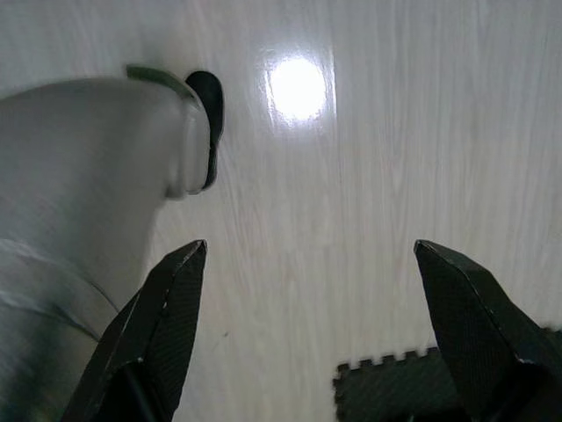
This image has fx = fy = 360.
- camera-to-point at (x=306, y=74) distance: 559 millimetres
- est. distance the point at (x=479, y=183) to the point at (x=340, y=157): 257 millimetres
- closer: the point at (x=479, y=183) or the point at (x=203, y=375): the point at (x=479, y=183)
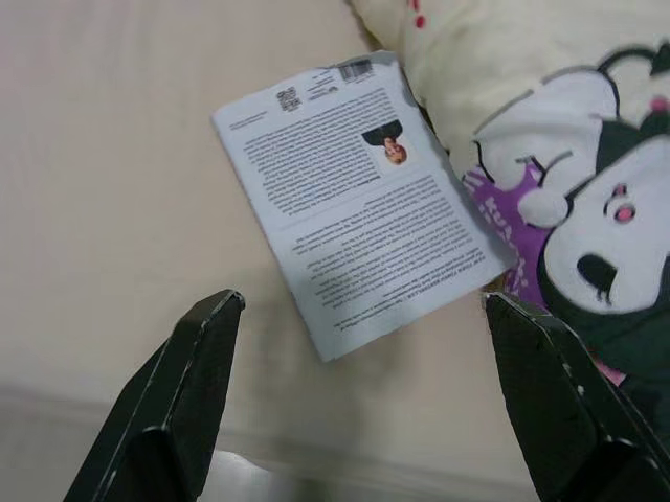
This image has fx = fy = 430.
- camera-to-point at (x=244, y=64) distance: 329 millimetres
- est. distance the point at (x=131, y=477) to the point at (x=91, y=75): 338 millimetres
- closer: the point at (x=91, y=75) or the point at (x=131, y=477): the point at (x=131, y=477)
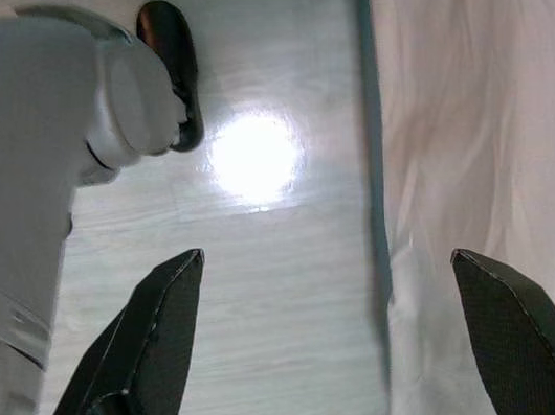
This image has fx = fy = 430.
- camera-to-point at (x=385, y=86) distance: 377 millimetres
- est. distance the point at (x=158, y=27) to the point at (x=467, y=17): 388 millimetres
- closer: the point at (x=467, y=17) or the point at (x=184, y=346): the point at (x=184, y=346)
